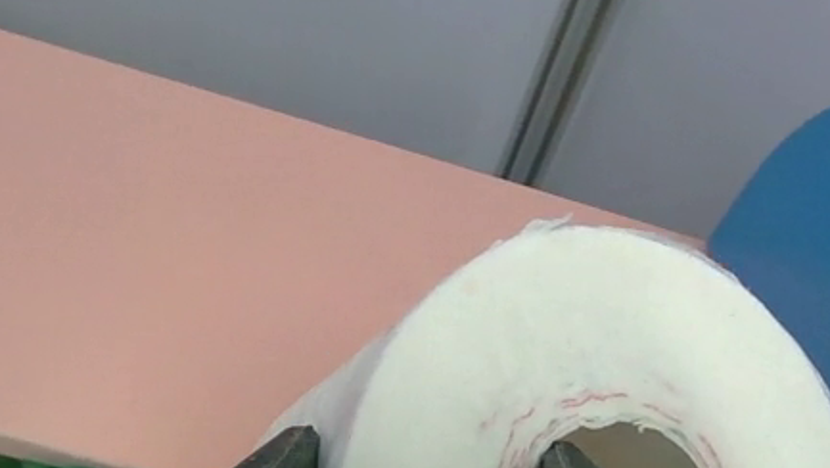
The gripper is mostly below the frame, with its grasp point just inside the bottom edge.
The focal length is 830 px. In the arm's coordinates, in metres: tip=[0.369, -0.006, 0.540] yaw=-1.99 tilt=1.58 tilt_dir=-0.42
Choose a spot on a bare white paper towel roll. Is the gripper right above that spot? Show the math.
Bare white paper towel roll: at (614, 357)
Spot straight below the gripper: (426, 449)
Offset right in the picture: about 0.029 m
Offset up in the picture: about 0.009 m
Picture right, in the arm's axes = (cos(yaw), sin(yaw)) = (cos(-1.99), sin(-1.99)) = (-0.407, -0.913)
Picture up, in the arm's axes = (-sin(yaw), cos(yaw)) = (0.913, -0.407)
Move = offset right * picture right + offset up * picture up = 0.029 * (-0.407, -0.913) + 0.009 * (0.913, -0.407) = (-0.004, -0.030) m
New position = tip + move = (0.369, -0.006) + (-0.004, -0.030) = (0.365, -0.036) m
Distance to move = sqrt((-0.004)^2 + (-0.030)^2) = 0.030 m
Lined up (within 0.02 m)? 0.030 >= 0.02, so no
